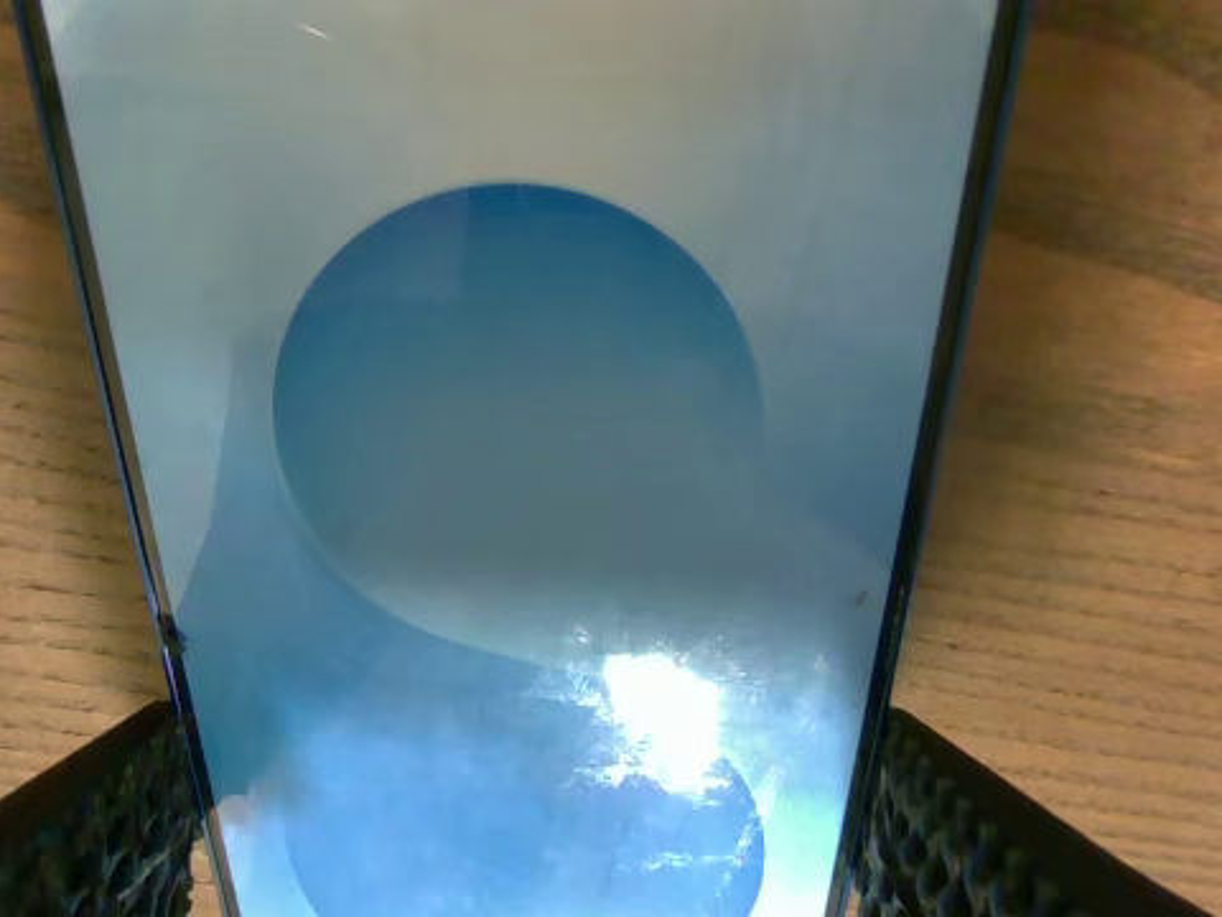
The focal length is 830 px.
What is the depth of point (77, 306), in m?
0.079
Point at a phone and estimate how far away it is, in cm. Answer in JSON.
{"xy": [525, 255], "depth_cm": 7.4}
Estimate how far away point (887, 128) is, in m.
0.072
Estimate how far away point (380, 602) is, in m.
0.086
